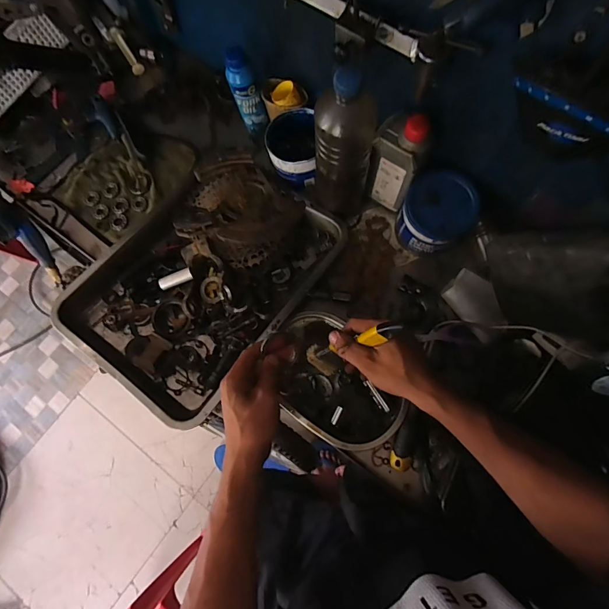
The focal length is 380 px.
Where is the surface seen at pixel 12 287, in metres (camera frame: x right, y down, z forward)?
(-1.219, -0.070, 1.570)

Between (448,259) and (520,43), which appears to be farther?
(448,259)

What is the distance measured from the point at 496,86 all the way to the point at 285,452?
747 millimetres

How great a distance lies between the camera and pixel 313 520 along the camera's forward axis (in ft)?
1.907

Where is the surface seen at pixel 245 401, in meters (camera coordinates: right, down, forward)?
(-0.066, 0.108, 0.419)

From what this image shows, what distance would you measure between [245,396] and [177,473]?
114.3cm

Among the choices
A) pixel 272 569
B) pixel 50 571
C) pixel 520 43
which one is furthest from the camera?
pixel 50 571

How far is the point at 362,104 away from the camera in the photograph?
43.0 cm

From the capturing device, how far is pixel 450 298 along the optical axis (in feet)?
1.879

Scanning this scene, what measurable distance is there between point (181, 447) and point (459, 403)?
1233 millimetres

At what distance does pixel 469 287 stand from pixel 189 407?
443 millimetres

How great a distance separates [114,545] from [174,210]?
4.086 ft

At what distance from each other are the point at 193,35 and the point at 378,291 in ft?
1.841

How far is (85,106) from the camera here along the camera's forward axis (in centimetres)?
72.1

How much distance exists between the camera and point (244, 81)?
1.948 feet

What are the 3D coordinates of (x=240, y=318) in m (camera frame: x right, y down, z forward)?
(-0.097, 0.022, 0.573)

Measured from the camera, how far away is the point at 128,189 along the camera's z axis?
0.684 m

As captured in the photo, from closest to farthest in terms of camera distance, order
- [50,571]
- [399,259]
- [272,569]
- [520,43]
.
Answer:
[520,43] → [272,569] → [399,259] → [50,571]

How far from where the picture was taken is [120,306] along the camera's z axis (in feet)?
1.949

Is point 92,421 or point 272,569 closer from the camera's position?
point 272,569

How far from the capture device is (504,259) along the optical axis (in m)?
0.523

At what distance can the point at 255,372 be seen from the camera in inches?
18.06
